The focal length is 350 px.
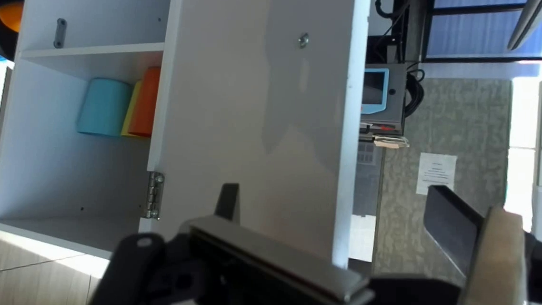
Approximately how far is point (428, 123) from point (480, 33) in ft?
1.972

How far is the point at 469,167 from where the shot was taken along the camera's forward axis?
2234 mm

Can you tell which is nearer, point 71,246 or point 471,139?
point 71,246

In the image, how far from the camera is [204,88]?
32.3 centimetres

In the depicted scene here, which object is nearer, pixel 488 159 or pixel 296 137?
pixel 296 137

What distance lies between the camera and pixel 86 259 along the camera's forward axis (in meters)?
2.670

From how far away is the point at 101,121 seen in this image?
498 millimetres

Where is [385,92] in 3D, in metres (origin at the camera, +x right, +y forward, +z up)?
(0.554, 1.701, 0.291)

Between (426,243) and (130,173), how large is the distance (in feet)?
6.975

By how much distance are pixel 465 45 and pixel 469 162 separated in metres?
0.721

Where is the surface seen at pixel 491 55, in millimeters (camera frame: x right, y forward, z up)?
(1284, 2040, 563)

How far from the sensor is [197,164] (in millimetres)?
320

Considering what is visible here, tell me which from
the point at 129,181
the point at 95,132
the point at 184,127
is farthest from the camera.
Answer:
the point at 129,181

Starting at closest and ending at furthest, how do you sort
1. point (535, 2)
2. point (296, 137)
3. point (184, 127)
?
point (296, 137), point (184, 127), point (535, 2)

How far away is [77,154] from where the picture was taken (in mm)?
532

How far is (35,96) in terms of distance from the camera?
47.1 cm

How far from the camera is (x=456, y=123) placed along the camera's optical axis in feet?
7.461

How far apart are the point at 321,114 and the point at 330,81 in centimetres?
2.5

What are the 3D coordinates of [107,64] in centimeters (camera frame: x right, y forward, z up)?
(-20.8, 44.0, 11.2)

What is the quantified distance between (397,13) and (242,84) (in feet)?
5.641

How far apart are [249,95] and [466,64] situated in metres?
2.284

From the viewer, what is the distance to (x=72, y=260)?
2.686 m

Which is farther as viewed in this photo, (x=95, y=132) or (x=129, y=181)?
(x=129, y=181)
